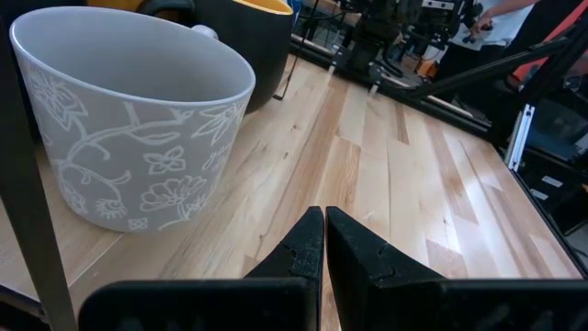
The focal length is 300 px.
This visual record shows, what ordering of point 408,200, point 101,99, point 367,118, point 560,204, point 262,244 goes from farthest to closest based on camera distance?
point 560,204, point 367,118, point 408,200, point 262,244, point 101,99

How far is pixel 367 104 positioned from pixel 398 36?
160 mm

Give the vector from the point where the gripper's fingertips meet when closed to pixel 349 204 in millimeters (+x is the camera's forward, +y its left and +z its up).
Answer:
(223, -49, -21)

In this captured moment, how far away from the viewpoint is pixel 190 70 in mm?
221

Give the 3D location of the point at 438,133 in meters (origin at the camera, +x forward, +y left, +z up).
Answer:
(0.628, -0.301, 0.073)

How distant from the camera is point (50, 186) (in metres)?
0.216

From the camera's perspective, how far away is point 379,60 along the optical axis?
0.743 meters

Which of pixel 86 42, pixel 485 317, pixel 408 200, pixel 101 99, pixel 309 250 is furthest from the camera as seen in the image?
pixel 408 200

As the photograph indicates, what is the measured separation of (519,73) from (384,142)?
48.1cm

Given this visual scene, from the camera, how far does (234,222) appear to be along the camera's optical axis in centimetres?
25.6

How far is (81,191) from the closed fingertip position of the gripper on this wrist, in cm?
14.9

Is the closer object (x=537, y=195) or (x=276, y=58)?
(x=276, y=58)

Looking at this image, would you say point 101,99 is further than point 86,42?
No

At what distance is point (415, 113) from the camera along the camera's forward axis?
0.681 meters

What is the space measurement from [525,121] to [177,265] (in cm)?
75.7

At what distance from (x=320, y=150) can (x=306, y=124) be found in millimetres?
63

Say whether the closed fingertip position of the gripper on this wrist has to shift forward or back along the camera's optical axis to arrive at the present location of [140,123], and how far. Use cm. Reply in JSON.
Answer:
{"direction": "forward", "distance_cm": 2.8}

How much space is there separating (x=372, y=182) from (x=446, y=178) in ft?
0.546

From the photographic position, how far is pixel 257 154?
13.55 inches

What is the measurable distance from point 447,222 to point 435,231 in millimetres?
38

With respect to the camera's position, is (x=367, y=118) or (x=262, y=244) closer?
(x=262, y=244)

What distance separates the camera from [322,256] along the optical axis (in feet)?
0.227

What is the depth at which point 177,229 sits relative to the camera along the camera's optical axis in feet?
0.757

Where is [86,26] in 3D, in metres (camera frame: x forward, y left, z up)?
(0.180, 0.129, 0.087)

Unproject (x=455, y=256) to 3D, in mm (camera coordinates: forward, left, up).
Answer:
(327, -176, -97)

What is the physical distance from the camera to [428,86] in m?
0.703

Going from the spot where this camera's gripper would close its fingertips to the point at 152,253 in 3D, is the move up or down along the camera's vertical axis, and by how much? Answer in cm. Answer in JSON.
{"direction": "down", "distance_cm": 4.1}
